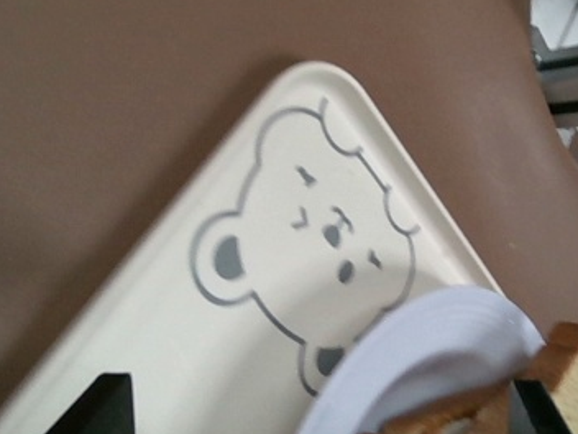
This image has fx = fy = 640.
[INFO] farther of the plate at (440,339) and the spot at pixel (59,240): plate at (440,339)
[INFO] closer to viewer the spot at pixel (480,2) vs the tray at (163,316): tray at (163,316)
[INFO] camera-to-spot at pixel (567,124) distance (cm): 38.2
